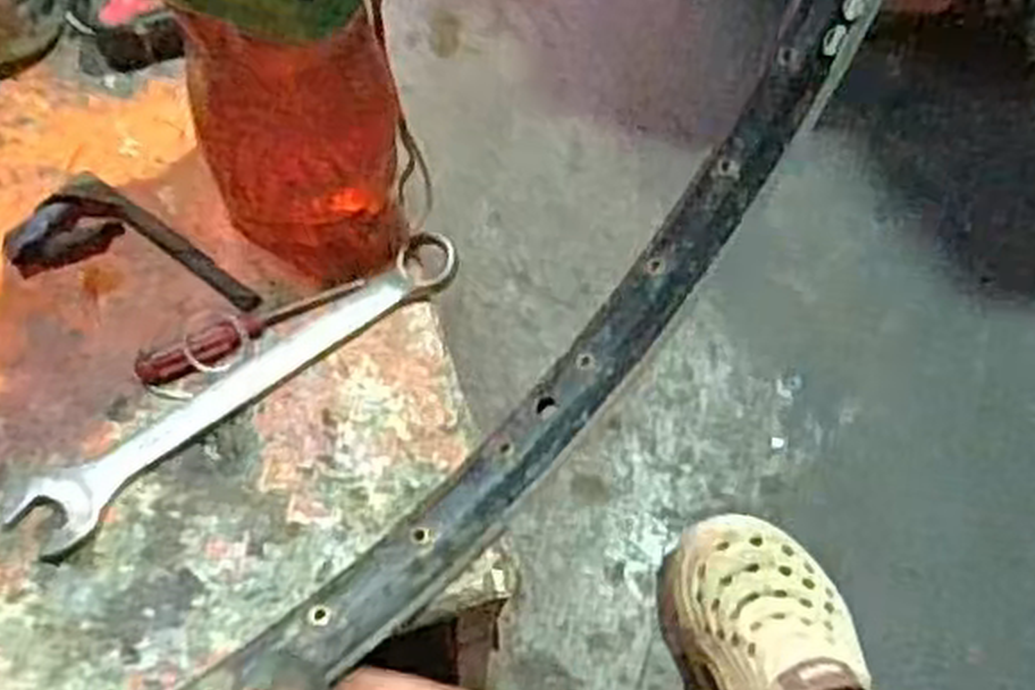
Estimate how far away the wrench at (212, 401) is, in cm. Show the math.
Edge pixels: (8, 525), (427, 232)
Actual size across the view ≈ 20.9 cm
Size in pixels = √((427 - 8)² + (525 - 232)²) = 511 px
Focal length ≈ 1150 px
Distance = focal length × actual size / size in pixels = 1150 × 20.9 / 511 = 47.0 cm
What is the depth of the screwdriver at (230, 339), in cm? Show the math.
Edge pixels: (140, 381), (361, 283)
Actual size across the view ≈ 10.1 cm
Size in pixels = √((361 - 140)² + (381 - 283)²) = 242 px
Distance = focal length × actual size / size in pixels = 1150 × 10.1 / 242 = 48.0 cm
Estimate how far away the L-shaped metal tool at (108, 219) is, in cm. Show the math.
Edge pixels: (4, 252), (262, 299)
Actual size across the view ≈ 11.2 cm
Size in pixels = √((262 - 4)² + (299 - 252)²) = 262 px
Distance = focal length × actual size / size in pixels = 1150 × 11.2 / 262 = 49.2 cm
